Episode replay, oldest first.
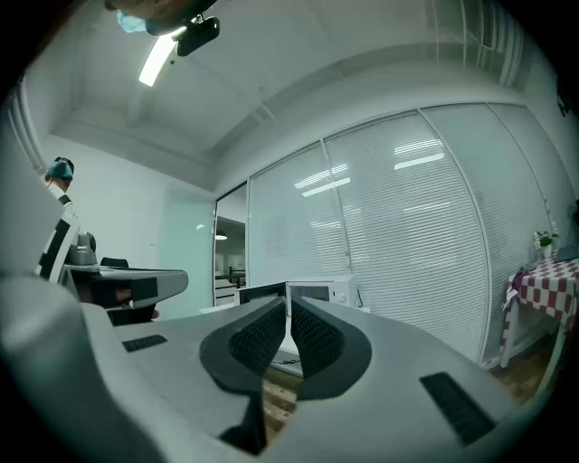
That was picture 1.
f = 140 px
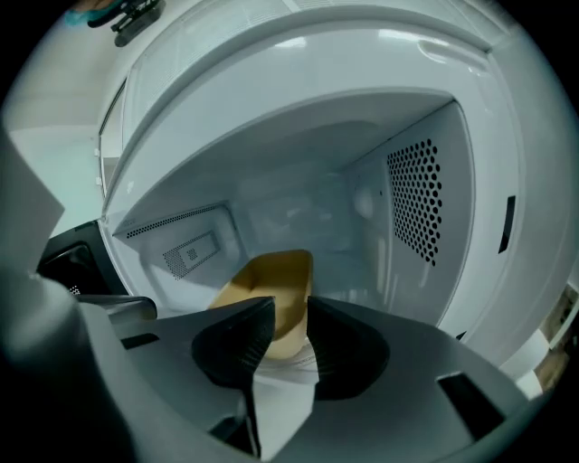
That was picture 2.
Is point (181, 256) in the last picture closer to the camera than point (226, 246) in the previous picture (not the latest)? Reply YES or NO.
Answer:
YES
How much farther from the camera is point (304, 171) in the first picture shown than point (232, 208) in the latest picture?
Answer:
3.4 feet
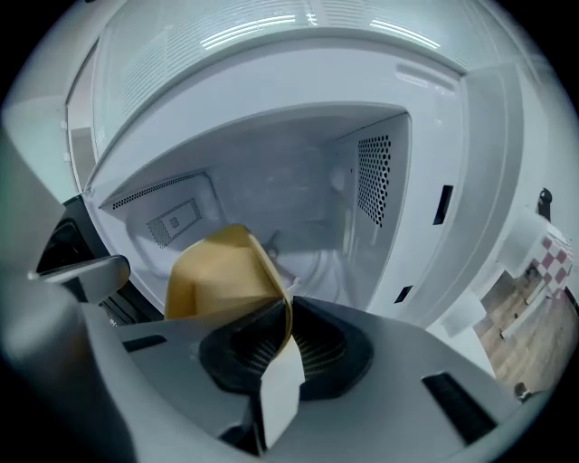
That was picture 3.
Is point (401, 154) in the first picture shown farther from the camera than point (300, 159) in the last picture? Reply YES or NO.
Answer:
YES
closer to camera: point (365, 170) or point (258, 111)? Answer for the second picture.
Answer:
point (258, 111)
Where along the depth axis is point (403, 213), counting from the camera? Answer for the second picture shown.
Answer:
0.2 feet
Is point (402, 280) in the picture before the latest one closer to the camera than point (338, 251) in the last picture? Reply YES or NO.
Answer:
YES
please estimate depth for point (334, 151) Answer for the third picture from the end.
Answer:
4.0 feet
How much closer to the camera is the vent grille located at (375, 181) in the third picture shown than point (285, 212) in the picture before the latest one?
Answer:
0.8 feet
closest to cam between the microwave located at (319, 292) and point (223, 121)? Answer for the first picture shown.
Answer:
the microwave located at (319, 292)
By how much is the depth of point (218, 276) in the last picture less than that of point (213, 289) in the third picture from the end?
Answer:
5.9 feet
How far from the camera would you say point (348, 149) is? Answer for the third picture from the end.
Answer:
3.7 feet
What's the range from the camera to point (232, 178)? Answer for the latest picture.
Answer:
1.0 feet
